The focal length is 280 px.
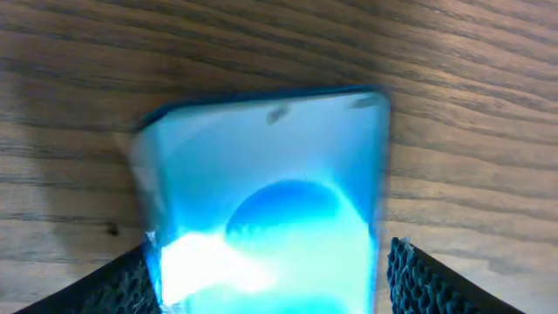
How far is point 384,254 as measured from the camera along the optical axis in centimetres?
12.5

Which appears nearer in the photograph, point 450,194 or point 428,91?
point 428,91

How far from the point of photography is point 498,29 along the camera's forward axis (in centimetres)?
10.2

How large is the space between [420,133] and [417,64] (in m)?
0.026

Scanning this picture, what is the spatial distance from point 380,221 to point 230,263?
0.063 metres

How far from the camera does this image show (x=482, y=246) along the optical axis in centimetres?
14.2

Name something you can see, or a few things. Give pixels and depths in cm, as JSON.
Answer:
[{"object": "phone", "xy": [261, 192], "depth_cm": 9.2}]

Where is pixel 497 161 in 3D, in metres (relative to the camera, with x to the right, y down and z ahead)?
(0.096, 0.002, 0.125)

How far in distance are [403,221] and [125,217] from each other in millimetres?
107

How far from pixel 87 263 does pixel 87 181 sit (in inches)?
1.14

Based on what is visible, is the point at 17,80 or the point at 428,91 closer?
the point at 17,80

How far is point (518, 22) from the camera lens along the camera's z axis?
10.4 centimetres

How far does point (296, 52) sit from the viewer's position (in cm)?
8.6

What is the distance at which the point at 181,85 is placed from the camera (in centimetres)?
8.1

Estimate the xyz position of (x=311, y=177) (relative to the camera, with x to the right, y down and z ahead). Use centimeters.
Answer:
(1.0, 0.7, 9.6)

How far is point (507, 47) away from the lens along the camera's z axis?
0.106 meters

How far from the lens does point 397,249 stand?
12.3 cm

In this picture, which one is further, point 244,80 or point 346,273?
point 346,273
